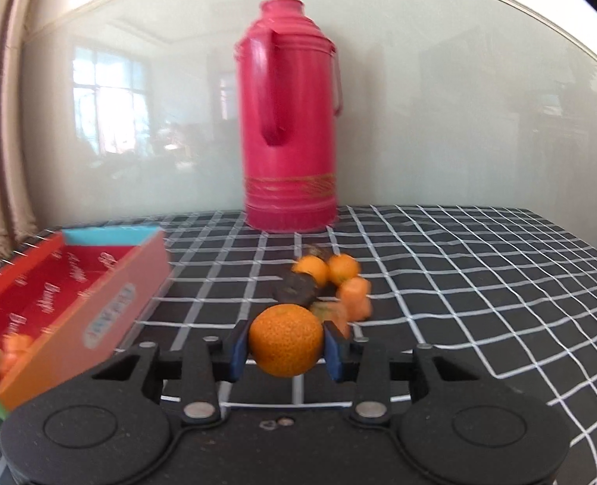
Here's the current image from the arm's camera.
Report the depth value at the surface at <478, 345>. 180 mm
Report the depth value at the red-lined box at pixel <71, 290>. 255 mm
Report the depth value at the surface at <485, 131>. 483 mm
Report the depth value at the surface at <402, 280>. 276 mm
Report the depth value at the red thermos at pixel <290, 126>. 349 mm
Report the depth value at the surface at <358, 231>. 398 mm
